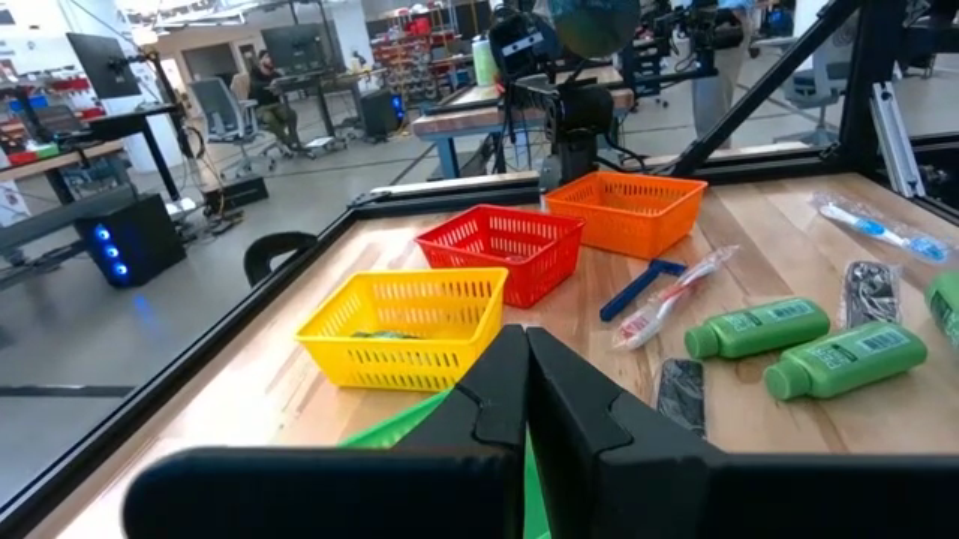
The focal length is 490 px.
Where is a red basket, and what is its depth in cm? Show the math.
Position in the image: (517, 240)
Edge pixels: (416, 241), (575, 267)
Size in the image = sqrt((575 - 416)^2 + (267 - 241)^2) = 161 px
True size ≈ 16.8 cm
Distance from the camera = focal length * true size / size in the image = 490 * 16.8 / 161 = 51.1 cm
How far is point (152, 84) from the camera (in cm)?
344.8
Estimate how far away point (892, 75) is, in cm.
58.2
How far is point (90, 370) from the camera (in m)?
2.052
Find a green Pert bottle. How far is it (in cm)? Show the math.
Position in the image: (824, 367)
Edge pixels: (766, 387), (917, 337)
Size in the image = sqrt((917 - 766)^2 + (387 - 337)^2) = 159 px
True size ≈ 10.0 cm
Distance from the camera = focal length * true size / size in the image = 490 * 10.0 / 159 = 30.8 cm
